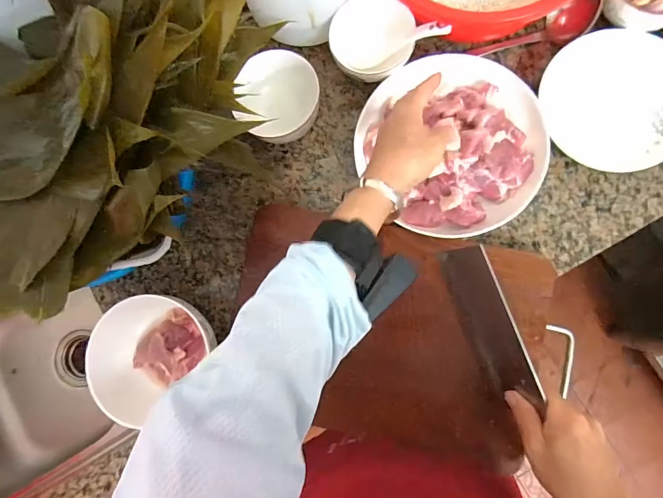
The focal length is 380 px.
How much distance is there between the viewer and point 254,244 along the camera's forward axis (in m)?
0.52

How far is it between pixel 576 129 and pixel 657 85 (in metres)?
0.09

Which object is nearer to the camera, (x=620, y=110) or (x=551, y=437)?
(x=551, y=437)

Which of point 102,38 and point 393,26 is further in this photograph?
point 393,26

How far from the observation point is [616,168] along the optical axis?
0.47 m

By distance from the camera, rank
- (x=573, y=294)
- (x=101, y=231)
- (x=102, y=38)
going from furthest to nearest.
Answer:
(x=573, y=294) > (x=101, y=231) > (x=102, y=38)

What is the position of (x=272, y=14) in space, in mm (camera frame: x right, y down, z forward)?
(-73, -291, 469)

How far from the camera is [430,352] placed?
0.46m

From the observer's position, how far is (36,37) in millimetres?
442

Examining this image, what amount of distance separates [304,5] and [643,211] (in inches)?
19.03

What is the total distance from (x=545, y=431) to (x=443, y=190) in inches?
10.54

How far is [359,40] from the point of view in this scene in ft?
1.58

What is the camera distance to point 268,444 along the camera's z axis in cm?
21.6

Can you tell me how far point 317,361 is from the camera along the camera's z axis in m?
0.26

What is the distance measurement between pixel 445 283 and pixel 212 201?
321mm

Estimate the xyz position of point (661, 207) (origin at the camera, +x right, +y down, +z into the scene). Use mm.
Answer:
(401, -50, 457)

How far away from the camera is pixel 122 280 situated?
527 mm

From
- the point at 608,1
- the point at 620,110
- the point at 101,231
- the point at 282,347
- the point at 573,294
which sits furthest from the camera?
the point at 573,294

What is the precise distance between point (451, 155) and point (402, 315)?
0.668ft

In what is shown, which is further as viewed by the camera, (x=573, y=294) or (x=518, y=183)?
(x=573, y=294)

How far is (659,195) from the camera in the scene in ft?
1.51

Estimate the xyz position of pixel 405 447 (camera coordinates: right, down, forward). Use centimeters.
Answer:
(8.4, 22.6, 42.7)

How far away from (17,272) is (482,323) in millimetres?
507
